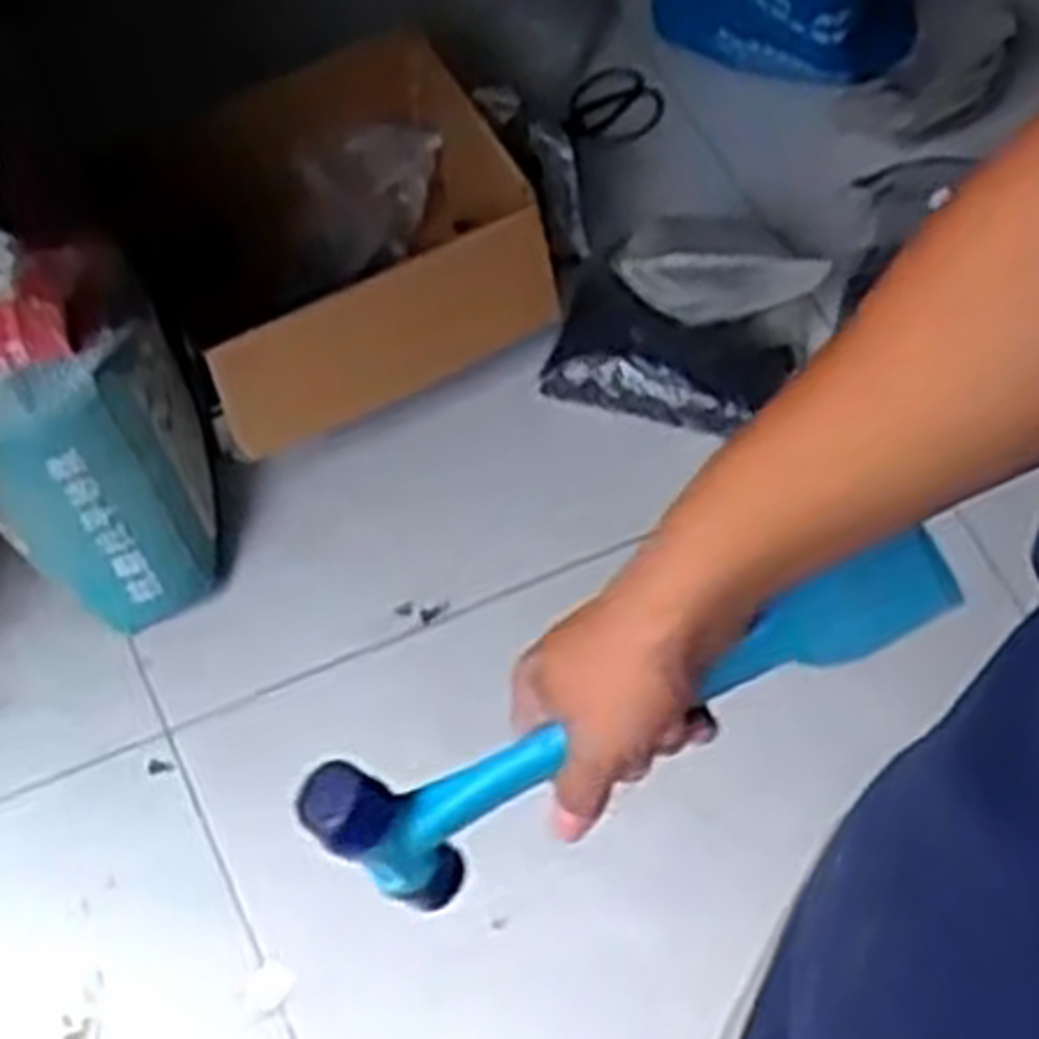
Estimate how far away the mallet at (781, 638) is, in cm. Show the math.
Endpoints: (323, 852), (963, 595)
Real size ≈ 29.6 cm
Size in the image = √((963 - 323)² + (852 - 595)²) = 690 px
Focal length ≈ 1660 px
Distance = focal length × real size / size in the image = 1660 × 29.6 / 690 = 71.2 cm
